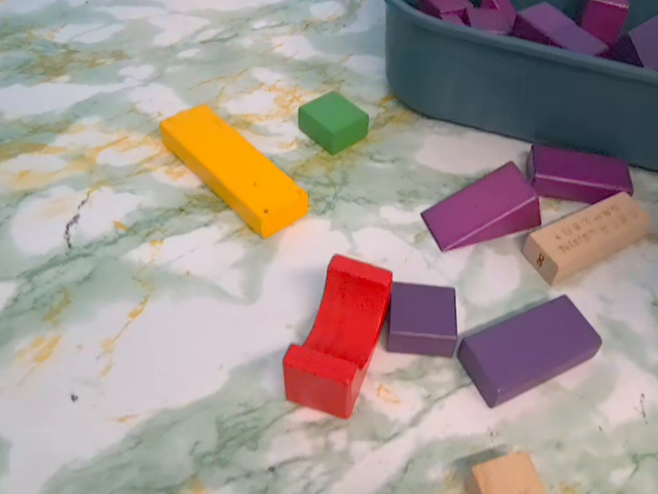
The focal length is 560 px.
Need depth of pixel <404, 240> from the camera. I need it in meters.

Pixel <404, 240> sits about 0.302 m away.

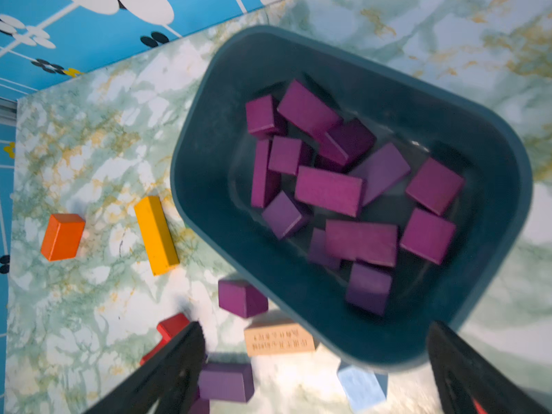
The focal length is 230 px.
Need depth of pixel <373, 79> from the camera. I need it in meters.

Pixel <373, 79> sits about 0.144 m away.

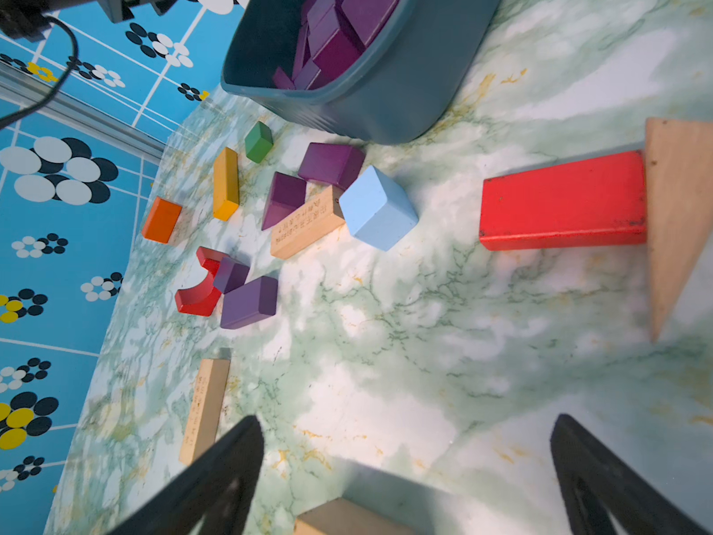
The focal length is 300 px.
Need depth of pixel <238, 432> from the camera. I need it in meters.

Pixel <238, 432> sits about 0.088 m away.

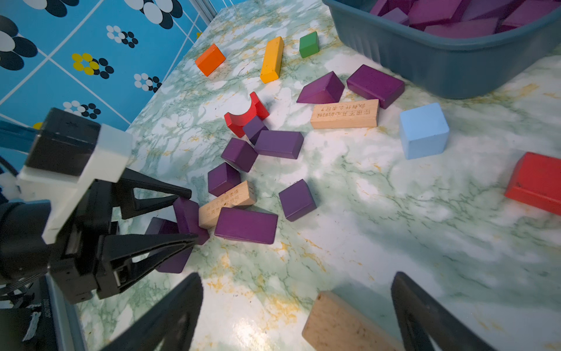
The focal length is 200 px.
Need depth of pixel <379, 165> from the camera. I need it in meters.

Pixel <379, 165> sits about 0.192 m away.

